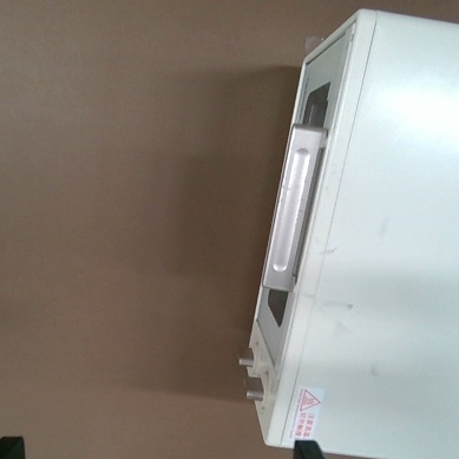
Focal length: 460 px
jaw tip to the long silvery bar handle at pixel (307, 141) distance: 27.4 centimeters
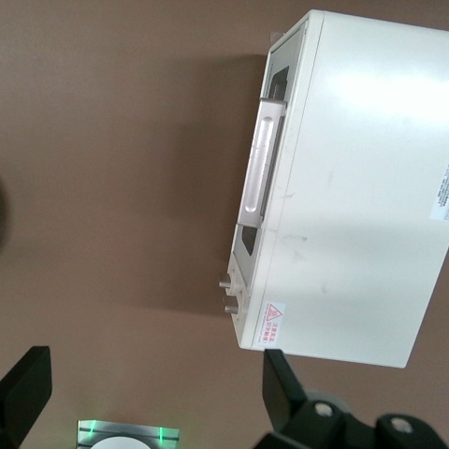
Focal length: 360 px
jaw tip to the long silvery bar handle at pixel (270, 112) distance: 28.2 centimeters
